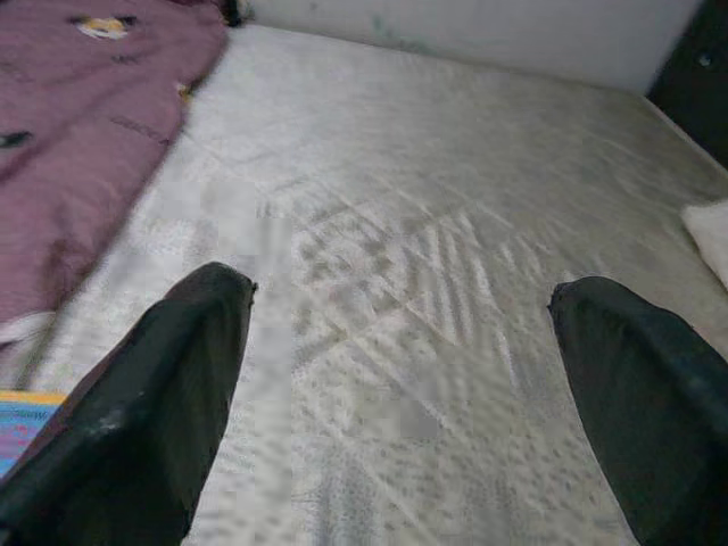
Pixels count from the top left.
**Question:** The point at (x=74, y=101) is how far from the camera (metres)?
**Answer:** 0.756 metres.

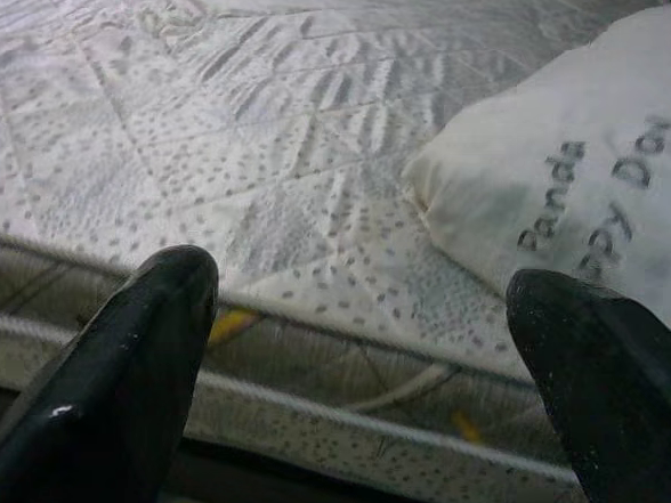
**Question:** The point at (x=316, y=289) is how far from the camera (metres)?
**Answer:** 0.345 metres.

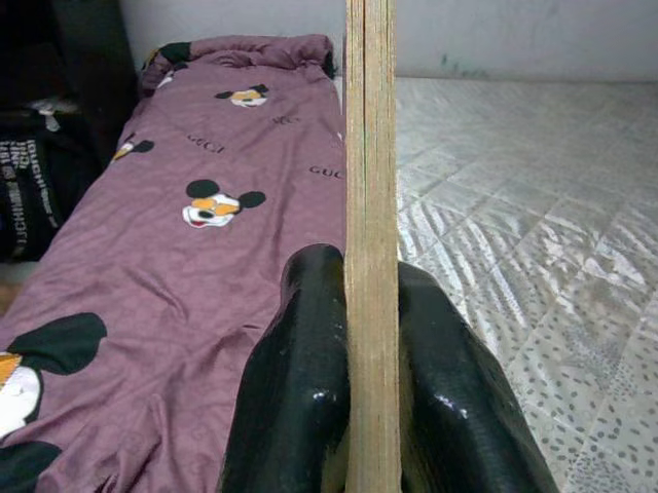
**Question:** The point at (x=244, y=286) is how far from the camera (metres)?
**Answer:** 0.518 metres.

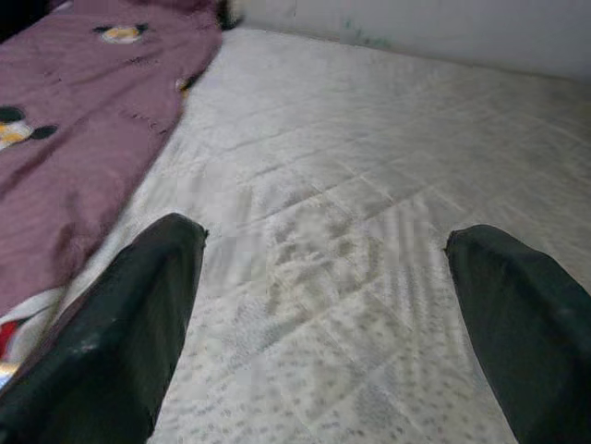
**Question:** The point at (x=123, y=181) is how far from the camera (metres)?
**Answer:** 0.596 metres.

